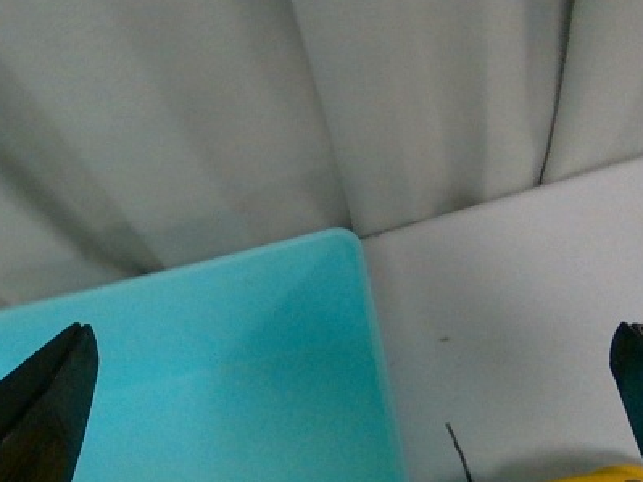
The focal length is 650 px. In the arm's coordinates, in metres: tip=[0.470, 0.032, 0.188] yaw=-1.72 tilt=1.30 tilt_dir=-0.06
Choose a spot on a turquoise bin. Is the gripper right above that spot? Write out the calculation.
Turquoise bin: at (242, 448)
Going straight down, the gripper lands: below the picture
Error right in the picture ~ -0.108 m
Error up in the picture ~ 0.091 m
Picture right, in the arm's axes = (cos(yaw), sin(yaw)) = (cos(-1.72), sin(-1.72)) = (-0.149, -0.989)
Picture up, in the arm's axes = (-sin(yaw), cos(yaw)) = (0.989, -0.149)
Move = error right * picture right + error up * picture up = -0.108 * (-0.149, -0.989) + 0.091 * (0.989, -0.149) = (0.106, 0.093) m
New position = tip + move = (0.470, 0.032) + (0.106, 0.093) = (0.576, 0.125) m
Distance to move = sqrt(0.106**2 + 0.093**2) = 0.141 m
Lined up (within 0.02 m)? 0.141 >= 0.02, so no
